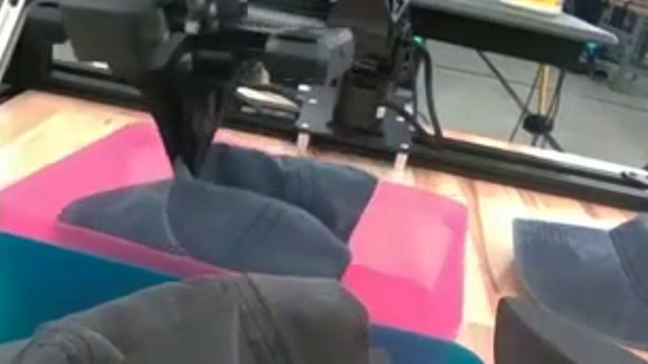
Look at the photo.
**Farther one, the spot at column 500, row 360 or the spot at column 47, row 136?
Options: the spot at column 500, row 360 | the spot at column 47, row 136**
the spot at column 47, row 136

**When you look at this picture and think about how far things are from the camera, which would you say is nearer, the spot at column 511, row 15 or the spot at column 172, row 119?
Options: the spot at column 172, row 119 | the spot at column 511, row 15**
the spot at column 172, row 119

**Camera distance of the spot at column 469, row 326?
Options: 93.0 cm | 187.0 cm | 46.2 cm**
46.2 cm

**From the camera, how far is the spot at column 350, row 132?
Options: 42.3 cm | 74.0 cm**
74.0 cm

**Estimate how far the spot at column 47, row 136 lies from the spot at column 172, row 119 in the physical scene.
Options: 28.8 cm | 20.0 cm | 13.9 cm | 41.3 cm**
28.8 cm

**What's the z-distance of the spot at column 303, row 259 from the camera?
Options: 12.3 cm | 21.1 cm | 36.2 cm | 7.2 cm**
36.2 cm

